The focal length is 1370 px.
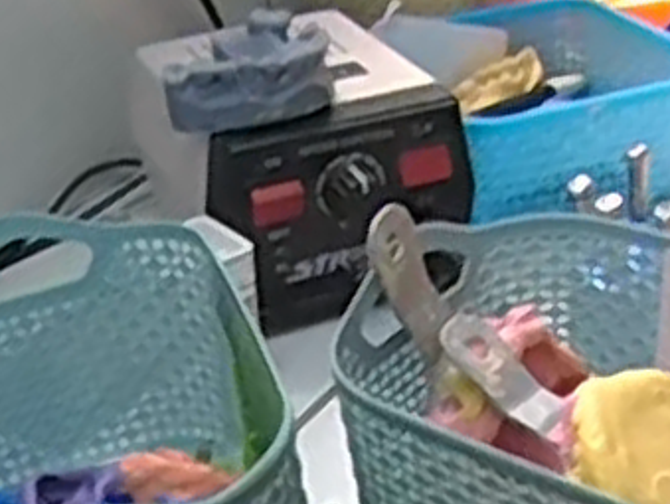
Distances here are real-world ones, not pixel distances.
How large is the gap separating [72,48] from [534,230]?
1.091 feet

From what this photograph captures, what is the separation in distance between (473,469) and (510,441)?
0.046 metres

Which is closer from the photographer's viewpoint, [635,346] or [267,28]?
[635,346]

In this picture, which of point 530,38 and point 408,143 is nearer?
point 408,143

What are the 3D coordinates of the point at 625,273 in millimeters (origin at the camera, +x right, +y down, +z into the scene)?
(89, 7, 416)

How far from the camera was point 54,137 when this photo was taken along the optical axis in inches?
27.36

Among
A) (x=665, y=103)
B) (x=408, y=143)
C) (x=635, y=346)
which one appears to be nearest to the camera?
(x=635, y=346)

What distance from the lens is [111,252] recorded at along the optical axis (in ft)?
1.398

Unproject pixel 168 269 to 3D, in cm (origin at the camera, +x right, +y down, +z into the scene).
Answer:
(-5.2, 0.6, 42.9)

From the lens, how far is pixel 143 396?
444 millimetres

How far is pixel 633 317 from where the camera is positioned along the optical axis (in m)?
0.419

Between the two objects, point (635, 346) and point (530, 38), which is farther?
point (530, 38)

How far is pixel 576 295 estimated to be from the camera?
0.427 metres

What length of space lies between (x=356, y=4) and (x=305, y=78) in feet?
0.718

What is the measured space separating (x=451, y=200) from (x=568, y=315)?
108 millimetres

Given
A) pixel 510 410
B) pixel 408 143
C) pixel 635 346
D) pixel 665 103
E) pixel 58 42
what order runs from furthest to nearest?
pixel 58 42, pixel 665 103, pixel 408 143, pixel 635 346, pixel 510 410

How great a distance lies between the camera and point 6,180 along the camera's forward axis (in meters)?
0.702

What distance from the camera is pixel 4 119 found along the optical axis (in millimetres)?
694

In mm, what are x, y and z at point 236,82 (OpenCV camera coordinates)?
(-35, -60, 490)

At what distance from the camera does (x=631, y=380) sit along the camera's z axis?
0.355 m

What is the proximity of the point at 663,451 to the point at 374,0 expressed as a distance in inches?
15.76

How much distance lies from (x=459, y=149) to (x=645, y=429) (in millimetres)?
201

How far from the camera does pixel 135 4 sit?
0.663 metres
